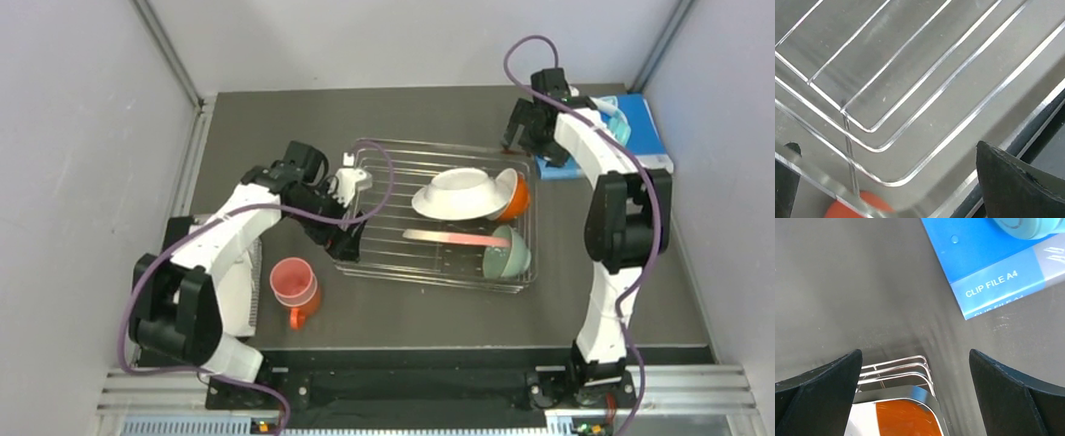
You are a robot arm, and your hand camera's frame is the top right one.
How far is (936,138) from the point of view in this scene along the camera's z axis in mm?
279

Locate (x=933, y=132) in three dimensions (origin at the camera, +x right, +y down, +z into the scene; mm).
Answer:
(12, 21, 275)

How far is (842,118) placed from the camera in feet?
0.770

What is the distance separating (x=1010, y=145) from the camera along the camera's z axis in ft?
1.077

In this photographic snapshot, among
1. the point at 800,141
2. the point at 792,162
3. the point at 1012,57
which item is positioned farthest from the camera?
the point at 1012,57

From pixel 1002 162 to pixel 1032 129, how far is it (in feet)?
0.762

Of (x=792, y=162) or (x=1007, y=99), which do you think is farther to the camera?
(x=1007, y=99)

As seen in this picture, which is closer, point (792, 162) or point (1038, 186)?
point (1038, 186)

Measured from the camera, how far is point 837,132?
0.776ft

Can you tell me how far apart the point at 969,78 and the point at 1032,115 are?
4.64 inches

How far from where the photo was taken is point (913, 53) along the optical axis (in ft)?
0.791

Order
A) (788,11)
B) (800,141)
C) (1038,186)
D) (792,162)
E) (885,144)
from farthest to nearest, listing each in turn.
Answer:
(885,144), (800,141), (788,11), (792,162), (1038,186)

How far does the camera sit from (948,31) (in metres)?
0.247

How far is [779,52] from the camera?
19.9 centimetres

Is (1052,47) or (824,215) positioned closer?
(824,215)

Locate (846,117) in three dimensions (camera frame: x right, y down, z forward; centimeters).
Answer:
(-5.9, 0.7, 23.6)

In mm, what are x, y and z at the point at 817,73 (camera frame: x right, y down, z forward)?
(-76, -26, 214)

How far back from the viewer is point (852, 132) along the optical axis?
242 mm

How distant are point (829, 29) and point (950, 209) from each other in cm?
21.4

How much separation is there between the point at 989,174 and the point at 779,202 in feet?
0.290

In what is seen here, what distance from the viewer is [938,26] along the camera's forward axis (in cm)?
24.2

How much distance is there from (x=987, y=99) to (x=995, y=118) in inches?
0.94

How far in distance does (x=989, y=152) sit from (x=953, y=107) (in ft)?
0.464
